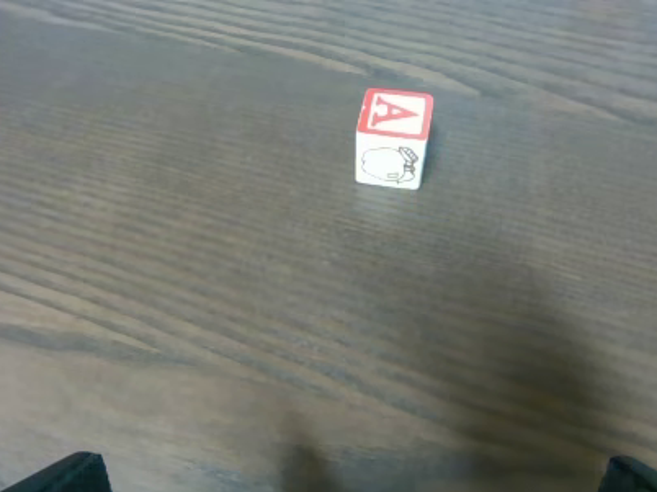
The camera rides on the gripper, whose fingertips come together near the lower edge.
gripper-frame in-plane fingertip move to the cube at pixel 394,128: right 2.0 centimeters, up 3.7 centimeters
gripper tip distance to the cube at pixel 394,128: 16.7 centimeters
